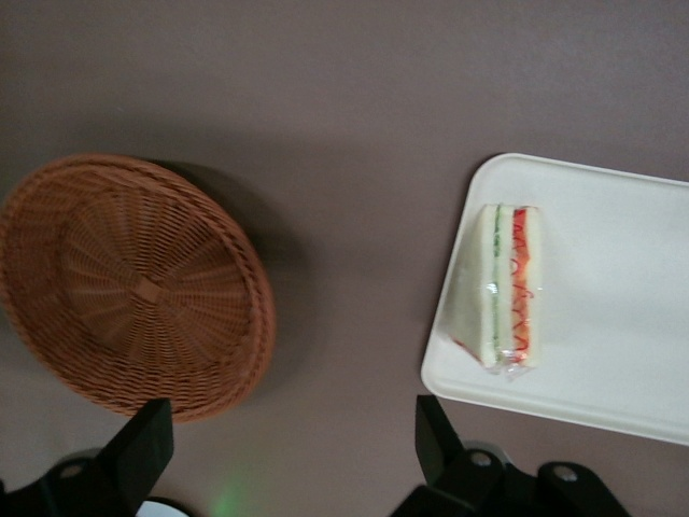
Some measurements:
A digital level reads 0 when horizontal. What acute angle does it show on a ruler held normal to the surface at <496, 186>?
89°
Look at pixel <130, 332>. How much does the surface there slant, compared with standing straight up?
88°
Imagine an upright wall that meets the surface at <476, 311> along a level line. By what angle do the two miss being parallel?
7°
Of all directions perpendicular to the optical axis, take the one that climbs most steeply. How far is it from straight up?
68°
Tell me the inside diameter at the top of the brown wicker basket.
27 cm
